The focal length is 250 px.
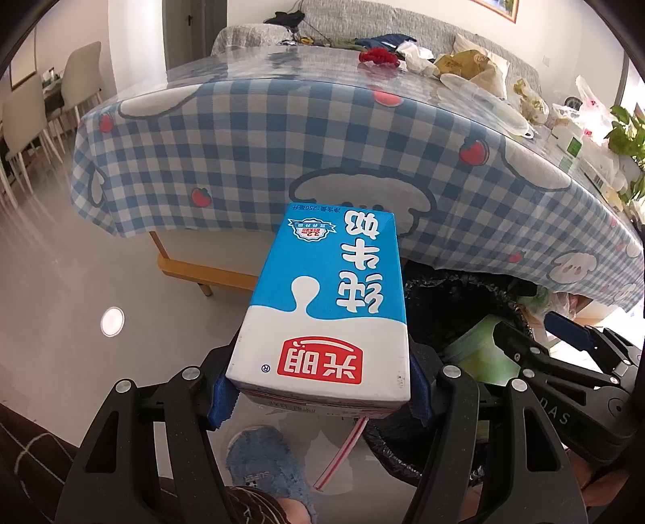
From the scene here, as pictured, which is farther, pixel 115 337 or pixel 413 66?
pixel 115 337

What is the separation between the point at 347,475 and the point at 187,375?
1.485 feet

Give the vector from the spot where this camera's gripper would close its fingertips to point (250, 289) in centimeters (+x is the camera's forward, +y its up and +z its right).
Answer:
(26.0, -0.5, -11.3)

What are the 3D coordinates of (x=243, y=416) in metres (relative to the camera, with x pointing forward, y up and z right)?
(0.396, -0.291, -0.147)

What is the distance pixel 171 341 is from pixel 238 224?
0.39m

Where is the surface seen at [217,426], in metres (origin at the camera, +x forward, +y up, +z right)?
(0.061, -0.050, -0.032)

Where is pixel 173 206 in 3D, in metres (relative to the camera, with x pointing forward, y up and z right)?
(0.234, 0.065, -0.162)

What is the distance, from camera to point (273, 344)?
8.4cm

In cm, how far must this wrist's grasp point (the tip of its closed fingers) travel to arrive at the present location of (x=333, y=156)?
12.8

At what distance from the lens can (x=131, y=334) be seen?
1.499ft

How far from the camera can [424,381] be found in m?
0.07

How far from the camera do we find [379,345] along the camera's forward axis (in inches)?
3.32

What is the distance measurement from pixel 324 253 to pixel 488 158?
0.16 metres

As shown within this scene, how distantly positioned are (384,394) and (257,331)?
50 mm

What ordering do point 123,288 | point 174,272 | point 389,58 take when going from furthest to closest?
point 123,288, point 174,272, point 389,58

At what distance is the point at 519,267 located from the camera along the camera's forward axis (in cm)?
24.2

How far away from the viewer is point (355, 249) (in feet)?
0.39

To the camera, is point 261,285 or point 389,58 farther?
point 389,58

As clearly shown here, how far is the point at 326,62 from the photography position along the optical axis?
231 mm

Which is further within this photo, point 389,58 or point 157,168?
point 389,58

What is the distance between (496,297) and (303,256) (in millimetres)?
322

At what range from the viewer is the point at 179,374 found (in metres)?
0.07

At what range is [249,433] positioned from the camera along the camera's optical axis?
35.1 centimetres

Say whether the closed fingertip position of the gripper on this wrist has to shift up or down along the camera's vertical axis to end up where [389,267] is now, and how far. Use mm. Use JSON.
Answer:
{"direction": "up", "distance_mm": 34}

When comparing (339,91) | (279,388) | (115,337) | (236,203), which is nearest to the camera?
(279,388)

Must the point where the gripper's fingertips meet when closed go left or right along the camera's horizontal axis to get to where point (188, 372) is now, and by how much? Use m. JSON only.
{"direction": "left", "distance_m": 0.045}

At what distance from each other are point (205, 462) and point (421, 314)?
14.25 inches
